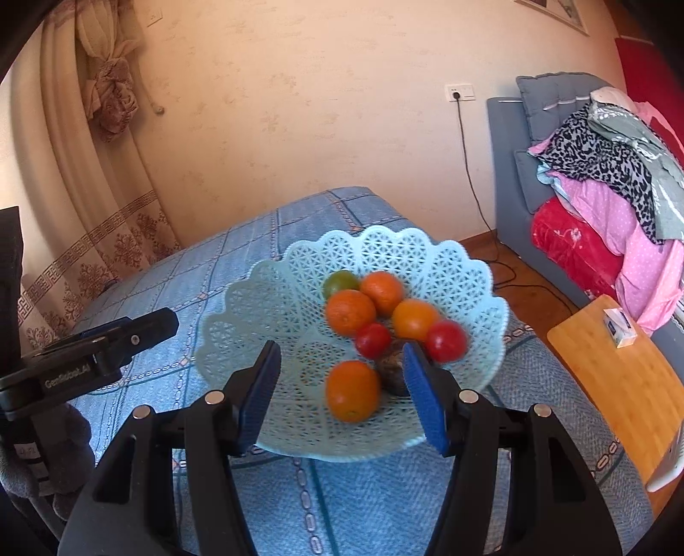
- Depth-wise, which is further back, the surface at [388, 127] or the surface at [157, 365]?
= surface at [388, 127]
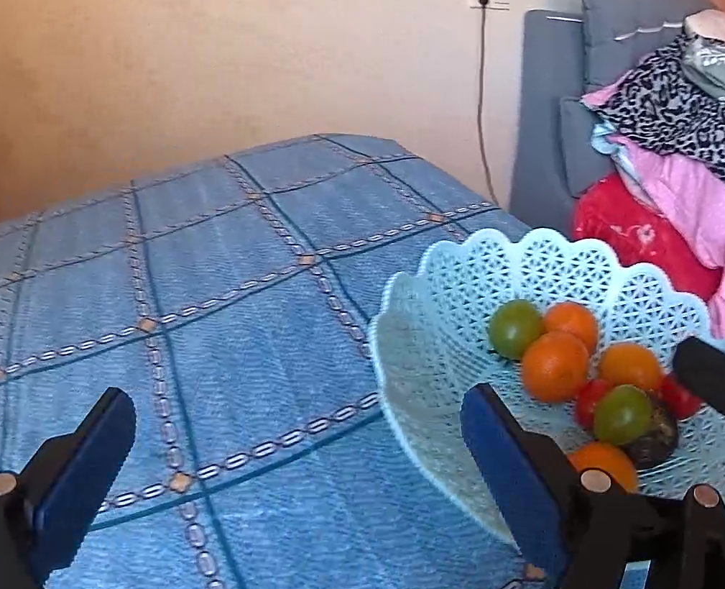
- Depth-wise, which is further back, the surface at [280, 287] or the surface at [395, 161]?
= surface at [395, 161]
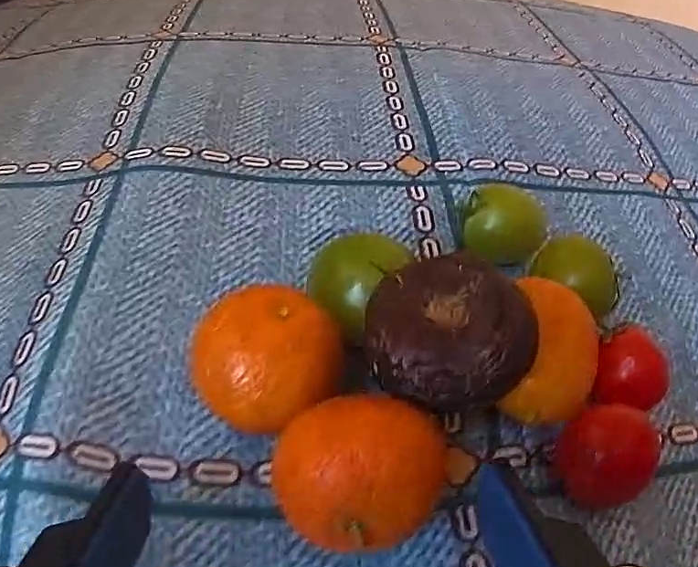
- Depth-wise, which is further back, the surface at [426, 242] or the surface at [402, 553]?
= surface at [426, 242]
